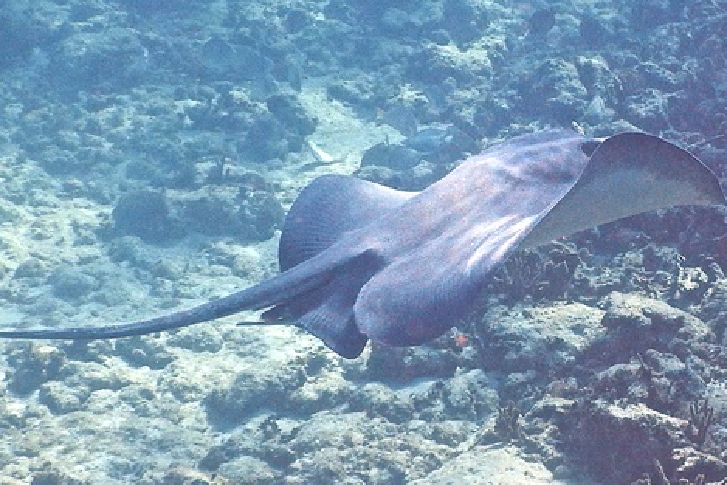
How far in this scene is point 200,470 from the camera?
630 centimetres

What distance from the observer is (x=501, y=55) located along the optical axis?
50.3 feet

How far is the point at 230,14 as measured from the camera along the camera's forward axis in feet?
57.7

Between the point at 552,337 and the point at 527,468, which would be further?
the point at 552,337

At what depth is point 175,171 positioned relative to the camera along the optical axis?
40.1 ft

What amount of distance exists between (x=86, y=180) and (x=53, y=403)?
5894 mm

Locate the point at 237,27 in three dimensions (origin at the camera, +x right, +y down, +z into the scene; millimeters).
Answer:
(-3236, -5553, 17253)

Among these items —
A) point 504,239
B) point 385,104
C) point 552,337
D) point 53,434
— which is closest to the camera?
point 504,239

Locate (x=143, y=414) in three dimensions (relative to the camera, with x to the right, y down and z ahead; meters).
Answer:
(-2.44, 1.91, 7.43)

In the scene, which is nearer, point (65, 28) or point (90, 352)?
point (90, 352)

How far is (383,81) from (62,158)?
6803mm

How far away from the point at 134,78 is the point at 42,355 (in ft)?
29.5

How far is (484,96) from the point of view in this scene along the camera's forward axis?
13.5m

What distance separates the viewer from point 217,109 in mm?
13704

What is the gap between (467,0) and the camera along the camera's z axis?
668 inches

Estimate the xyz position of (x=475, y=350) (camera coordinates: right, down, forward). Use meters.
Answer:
(1.08, 1.06, 6.66)

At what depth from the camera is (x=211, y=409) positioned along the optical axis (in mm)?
7401

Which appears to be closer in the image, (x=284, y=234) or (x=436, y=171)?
(x=284, y=234)

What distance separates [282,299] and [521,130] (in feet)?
26.5

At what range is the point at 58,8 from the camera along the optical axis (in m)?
17.9

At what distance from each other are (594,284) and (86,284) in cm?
688

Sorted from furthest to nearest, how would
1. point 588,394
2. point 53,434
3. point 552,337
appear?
point 53,434, point 552,337, point 588,394

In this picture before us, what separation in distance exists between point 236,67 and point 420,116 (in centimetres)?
449
